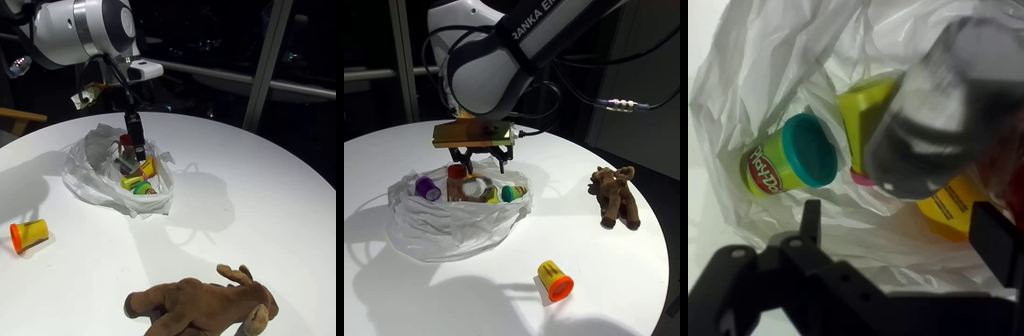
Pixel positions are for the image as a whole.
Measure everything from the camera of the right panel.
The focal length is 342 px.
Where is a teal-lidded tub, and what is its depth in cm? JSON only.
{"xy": [788, 158], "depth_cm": 20.7}
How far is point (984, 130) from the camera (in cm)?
12.9
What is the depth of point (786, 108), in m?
0.227
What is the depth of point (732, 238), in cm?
32.7
